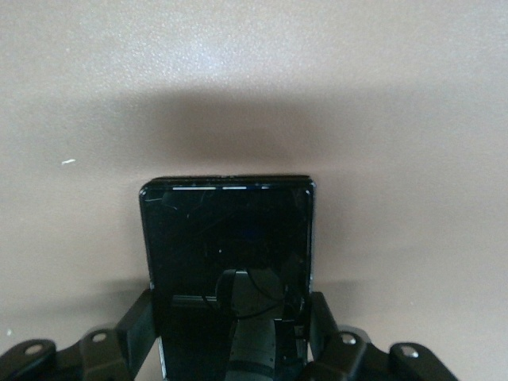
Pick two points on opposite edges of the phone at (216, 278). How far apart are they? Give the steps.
Actual size ≈ 7.0 cm
Endpoints: (150, 278), (311, 278)
Apparent size = 311 - 150 = 161 px
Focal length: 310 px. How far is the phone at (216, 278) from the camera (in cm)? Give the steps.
Distance from the camera = focal length × actual size / apparent size = 310 × 7.0 / 161 = 13.5 cm
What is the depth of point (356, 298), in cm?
15.3
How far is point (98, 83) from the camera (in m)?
0.117
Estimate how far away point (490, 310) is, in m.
0.160
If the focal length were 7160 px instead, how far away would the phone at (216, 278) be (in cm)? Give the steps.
Distance from the camera = focal length × actual size / apparent size = 7160 × 7.0 / 161 = 311.3 cm
